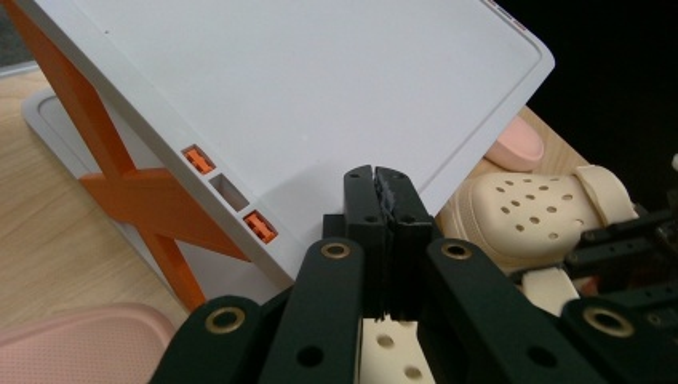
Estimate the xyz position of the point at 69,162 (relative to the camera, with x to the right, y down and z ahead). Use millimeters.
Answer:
(-191, -21, 244)

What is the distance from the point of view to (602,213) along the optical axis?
30.0 cm

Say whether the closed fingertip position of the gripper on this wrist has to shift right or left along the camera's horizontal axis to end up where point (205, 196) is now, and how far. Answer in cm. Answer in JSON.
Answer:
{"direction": "left", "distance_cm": 4.8}

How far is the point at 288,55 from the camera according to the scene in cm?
13.9

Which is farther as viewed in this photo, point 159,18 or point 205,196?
point 159,18

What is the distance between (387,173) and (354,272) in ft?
0.132

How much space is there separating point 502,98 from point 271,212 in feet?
0.474

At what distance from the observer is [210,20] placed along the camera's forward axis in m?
0.133

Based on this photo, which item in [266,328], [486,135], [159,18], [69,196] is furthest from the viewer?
[69,196]

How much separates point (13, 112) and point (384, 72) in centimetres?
28.1

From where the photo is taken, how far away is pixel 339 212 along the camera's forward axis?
105 millimetres

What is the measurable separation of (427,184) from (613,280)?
0.202m

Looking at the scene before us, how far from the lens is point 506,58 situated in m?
0.206

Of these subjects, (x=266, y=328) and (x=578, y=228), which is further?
(x=578, y=228)

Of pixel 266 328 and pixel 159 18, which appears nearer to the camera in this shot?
pixel 266 328

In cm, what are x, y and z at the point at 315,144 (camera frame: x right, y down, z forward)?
(-0.8, -1.7, 12.2)

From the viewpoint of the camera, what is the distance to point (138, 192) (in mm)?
147

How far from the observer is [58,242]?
0.226 m

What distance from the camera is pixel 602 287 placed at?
0.244m

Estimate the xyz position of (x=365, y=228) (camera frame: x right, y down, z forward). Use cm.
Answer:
(0.6, 0.8, 7.7)

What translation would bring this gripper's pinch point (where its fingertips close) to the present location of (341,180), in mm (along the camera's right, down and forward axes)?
(-9, -6, 7)

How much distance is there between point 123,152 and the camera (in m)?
0.147

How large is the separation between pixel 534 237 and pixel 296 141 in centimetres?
26.2

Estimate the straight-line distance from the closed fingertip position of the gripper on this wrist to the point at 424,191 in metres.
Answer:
0.025

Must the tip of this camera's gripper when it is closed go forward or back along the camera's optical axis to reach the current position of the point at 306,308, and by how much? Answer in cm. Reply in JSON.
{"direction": "back", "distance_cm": 5.4}

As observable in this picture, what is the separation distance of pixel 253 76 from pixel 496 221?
24.1 centimetres

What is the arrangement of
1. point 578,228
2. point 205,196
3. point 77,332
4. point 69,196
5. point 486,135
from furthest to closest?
point 578,228 > point 69,196 > point 77,332 > point 486,135 > point 205,196
